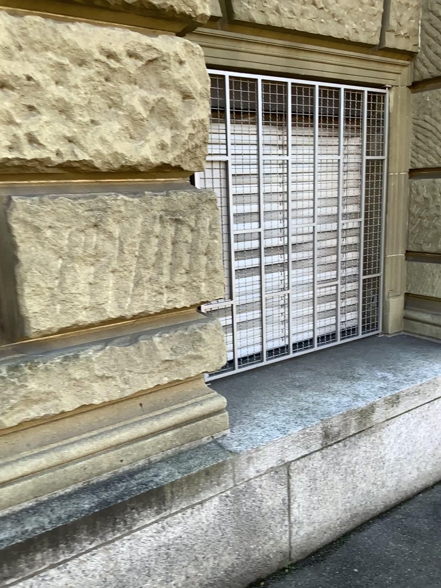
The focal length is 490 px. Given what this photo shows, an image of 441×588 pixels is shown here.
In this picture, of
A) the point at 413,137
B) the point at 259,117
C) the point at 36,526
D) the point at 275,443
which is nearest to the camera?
the point at 36,526

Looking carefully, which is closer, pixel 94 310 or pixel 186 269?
pixel 94 310

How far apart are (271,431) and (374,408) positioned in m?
0.61

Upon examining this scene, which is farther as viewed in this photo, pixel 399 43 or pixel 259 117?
pixel 399 43

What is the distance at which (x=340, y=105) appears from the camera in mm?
2783

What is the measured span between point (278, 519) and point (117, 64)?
1.85 metres

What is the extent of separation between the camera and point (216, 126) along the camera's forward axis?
2295 mm

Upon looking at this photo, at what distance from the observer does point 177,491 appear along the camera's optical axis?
1.75m

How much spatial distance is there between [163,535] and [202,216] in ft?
3.80

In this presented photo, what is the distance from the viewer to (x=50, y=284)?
1.52 m

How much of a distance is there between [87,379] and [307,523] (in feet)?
4.09

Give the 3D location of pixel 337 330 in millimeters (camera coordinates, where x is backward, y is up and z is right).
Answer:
(-3154, -280, 764)

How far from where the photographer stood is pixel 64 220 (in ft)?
4.95

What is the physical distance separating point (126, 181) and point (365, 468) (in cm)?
174

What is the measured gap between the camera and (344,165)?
2.95 meters

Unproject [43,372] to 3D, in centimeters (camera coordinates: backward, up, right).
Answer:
(-153, -27, -55)

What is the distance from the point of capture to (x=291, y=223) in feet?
9.30

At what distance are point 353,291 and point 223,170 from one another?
1.31 m

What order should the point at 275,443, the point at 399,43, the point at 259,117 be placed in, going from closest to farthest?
the point at 275,443
the point at 259,117
the point at 399,43

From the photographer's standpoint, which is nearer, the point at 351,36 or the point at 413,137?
the point at 351,36

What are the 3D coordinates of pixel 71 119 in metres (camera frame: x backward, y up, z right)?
(-1.48, 0.51, -0.45)

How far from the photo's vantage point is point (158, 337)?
5.74ft

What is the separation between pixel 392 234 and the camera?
10.1 feet
